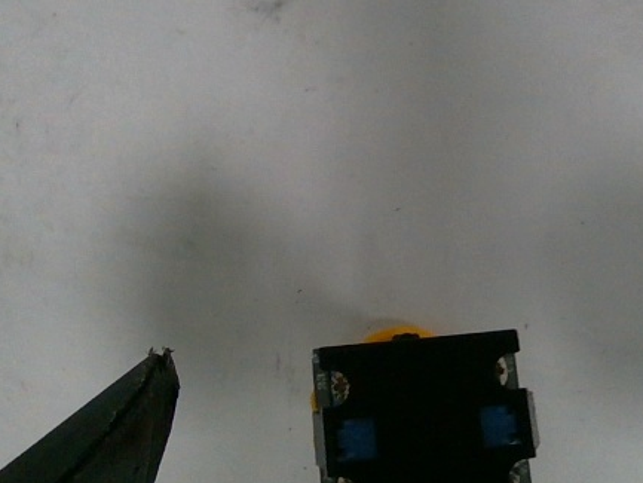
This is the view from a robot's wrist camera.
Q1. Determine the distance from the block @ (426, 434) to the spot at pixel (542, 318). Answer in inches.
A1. approx. 3.5 inches

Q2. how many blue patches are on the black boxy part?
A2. Two.

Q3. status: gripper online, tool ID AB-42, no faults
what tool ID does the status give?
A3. The tool ID is AB-42.

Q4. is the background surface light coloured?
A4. Yes, it's a pale grey or off-white surface.

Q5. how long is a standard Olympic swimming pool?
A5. 50 metres.

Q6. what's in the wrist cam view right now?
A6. A black boxy part with something yellow-orange peeking out from behind it sits at the bottom of a pale, slightly marked surface, with a dark pointed piece at lower left.

